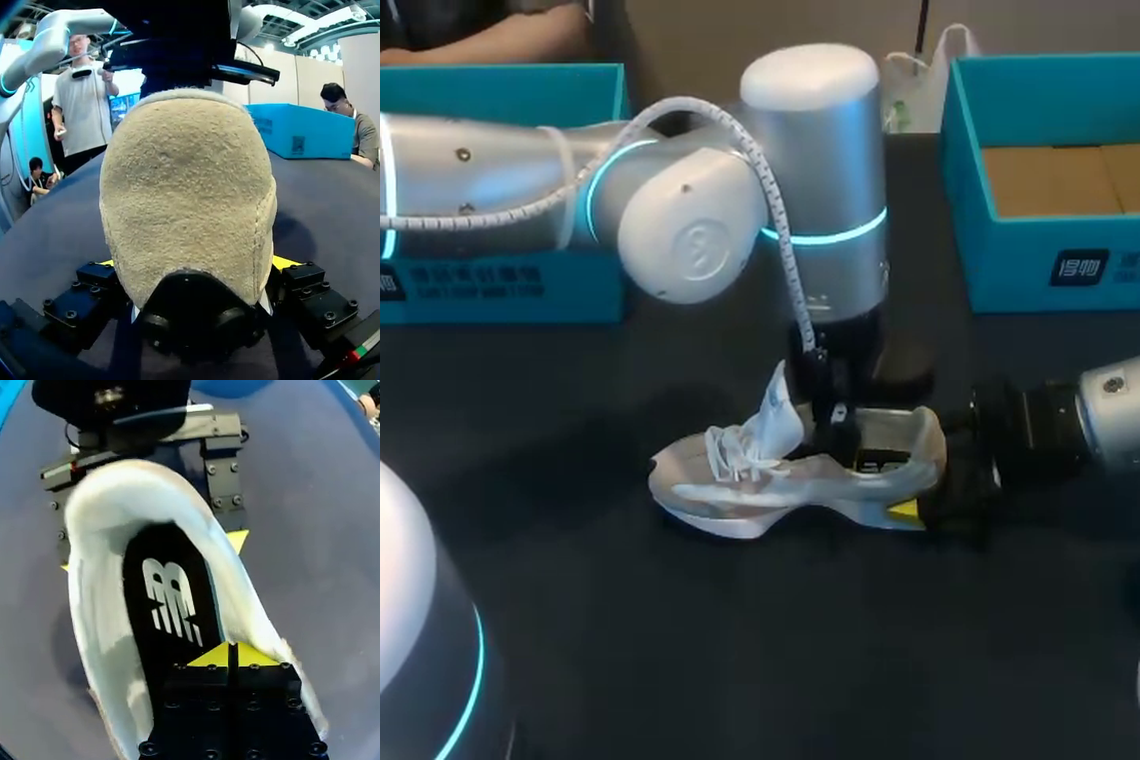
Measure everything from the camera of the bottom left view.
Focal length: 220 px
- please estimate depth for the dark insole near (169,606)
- 0.133 m
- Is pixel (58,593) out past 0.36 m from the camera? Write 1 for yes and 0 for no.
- 0
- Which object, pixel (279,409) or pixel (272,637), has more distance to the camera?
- pixel (279,409)
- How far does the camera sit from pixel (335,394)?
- 0.227 m
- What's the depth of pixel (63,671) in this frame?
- 0.158 m
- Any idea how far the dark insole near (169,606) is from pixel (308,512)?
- 0.162 m
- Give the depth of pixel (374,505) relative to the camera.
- 0.196 m
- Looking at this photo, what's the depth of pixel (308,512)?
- 0.188 m
